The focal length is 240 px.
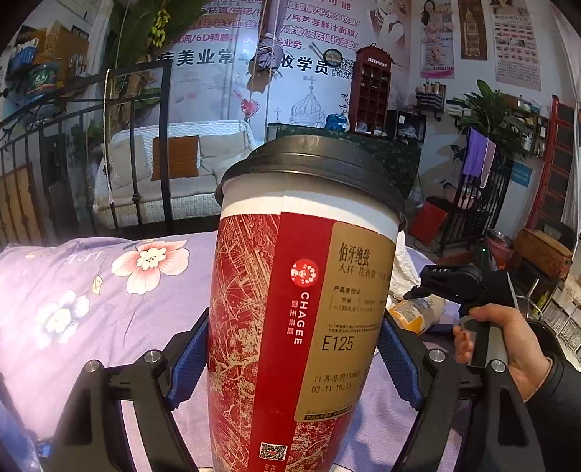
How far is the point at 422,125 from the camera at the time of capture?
2.488m

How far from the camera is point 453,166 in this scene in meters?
2.139

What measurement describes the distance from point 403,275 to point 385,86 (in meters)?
3.011

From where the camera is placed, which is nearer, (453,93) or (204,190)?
(204,190)

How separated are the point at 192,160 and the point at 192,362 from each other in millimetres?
1786

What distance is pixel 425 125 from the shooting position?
97.05 inches

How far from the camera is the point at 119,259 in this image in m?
0.370

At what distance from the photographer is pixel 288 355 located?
0.233ft

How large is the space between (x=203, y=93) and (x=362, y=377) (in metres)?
2.635

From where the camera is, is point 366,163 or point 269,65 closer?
point 366,163

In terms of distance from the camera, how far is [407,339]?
0.265ft

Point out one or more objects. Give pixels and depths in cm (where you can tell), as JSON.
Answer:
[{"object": "tall red-and-gold paper cup", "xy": [295, 308], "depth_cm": 7.3}, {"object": "plastic bottle", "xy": [414, 308], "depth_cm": 27.6}, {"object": "purple flowered cloth", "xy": [84, 289]}, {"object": "dark lid", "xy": [311, 169], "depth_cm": 7.5}]

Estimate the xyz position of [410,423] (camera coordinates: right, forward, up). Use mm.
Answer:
(123, 161, -192)

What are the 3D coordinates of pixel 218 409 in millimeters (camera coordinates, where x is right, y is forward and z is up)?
(-32, 77, -74)

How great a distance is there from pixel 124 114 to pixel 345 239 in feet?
7.598

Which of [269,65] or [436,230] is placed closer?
[436,230]

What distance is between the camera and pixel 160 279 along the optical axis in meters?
0.346

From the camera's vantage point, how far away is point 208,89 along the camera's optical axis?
1.997m
